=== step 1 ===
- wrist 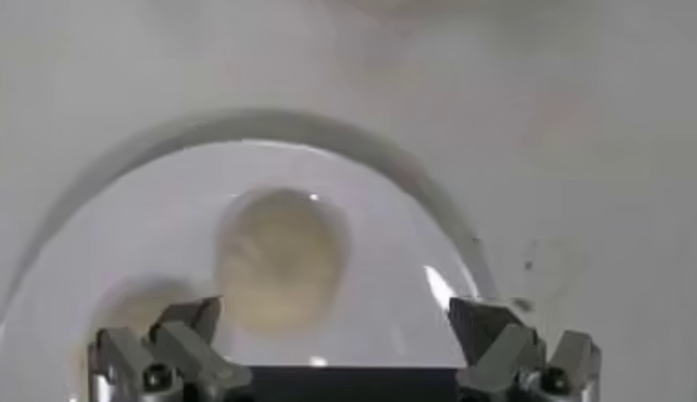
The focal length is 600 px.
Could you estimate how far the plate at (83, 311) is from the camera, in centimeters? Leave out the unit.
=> 36.1
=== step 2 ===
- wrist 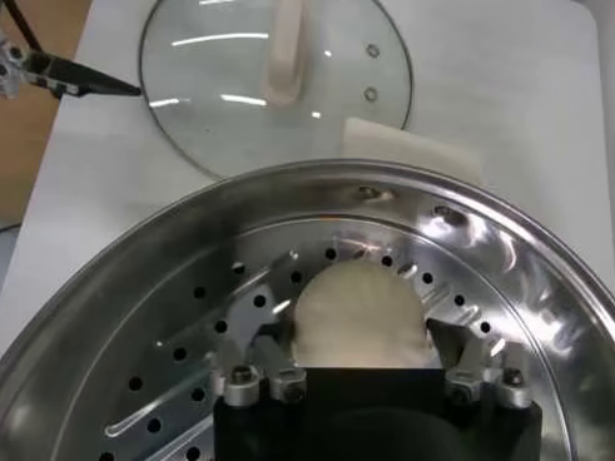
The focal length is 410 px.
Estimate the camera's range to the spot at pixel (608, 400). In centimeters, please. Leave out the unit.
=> 18.4
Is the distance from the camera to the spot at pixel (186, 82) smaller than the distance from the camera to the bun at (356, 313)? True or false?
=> False.
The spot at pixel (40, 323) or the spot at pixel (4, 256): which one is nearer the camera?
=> spot at pixel (40, 323)
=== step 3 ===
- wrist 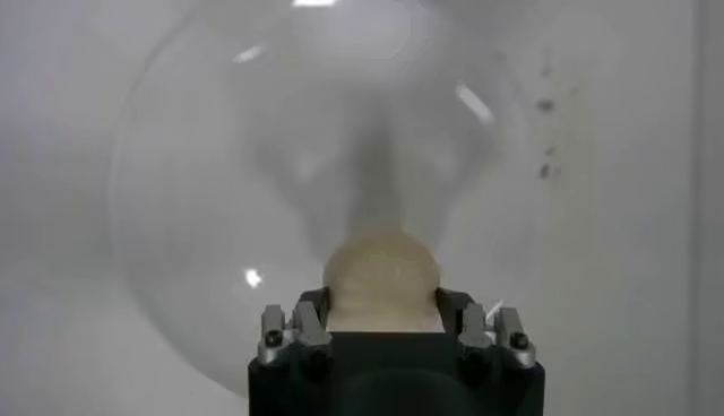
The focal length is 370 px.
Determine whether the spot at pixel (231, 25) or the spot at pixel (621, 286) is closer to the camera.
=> spot at pixel (231, 25)
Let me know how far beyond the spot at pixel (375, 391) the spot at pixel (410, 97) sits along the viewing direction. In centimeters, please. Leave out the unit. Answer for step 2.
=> 29.3
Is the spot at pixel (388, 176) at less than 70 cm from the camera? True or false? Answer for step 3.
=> True.
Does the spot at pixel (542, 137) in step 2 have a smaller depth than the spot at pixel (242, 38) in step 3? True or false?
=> False.
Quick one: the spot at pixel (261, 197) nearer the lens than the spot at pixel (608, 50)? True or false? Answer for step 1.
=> True.
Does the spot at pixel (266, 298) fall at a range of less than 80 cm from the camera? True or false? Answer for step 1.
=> True.
